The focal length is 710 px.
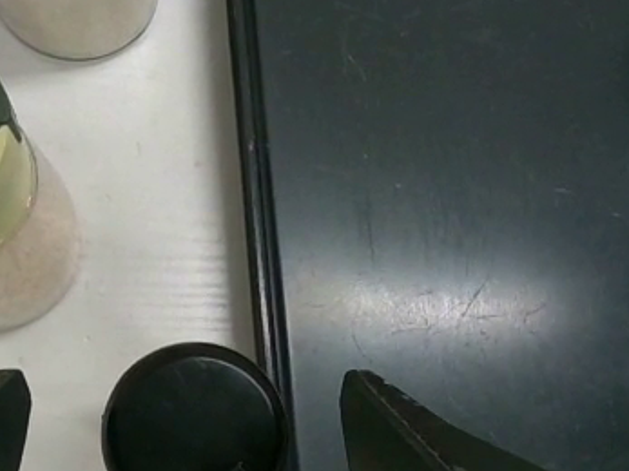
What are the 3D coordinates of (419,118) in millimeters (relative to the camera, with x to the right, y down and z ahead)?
(41, -47, 302)

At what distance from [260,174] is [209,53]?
0.059 metres

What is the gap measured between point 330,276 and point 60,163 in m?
0.111

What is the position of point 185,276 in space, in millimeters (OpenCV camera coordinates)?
(-48, 15, 261)

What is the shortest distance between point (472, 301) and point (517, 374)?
0.033 meters

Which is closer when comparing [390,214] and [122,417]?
[122,417]

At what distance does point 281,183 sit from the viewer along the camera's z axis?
0.279 meters

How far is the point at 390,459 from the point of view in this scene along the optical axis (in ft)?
0.356

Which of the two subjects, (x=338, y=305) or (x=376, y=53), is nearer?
(x=338, y=305)

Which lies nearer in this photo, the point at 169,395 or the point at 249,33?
the point at 169,395

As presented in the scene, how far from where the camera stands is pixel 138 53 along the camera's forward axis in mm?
280

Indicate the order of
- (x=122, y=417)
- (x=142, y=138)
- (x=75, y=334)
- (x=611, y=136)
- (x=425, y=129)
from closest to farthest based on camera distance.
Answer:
1. (x=122, y=417)
2. (x=75, y=334)
3. (x=142, y=138)
4. (x=425, y=129)
5. (x=611, y=136)

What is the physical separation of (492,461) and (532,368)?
0.201 meters

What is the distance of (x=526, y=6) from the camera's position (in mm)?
329

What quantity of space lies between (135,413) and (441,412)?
155 mm

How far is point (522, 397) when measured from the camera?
0.922 feet

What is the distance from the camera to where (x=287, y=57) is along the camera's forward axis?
294mm

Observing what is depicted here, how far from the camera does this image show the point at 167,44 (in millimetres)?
284

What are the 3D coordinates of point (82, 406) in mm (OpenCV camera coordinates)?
(-82, 61, 239)

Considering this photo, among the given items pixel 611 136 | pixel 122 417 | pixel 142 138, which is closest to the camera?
pixel 122 417

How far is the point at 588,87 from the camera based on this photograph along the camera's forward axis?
1.068ft

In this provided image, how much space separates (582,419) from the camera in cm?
28.5

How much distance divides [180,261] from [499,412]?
0.440 ft
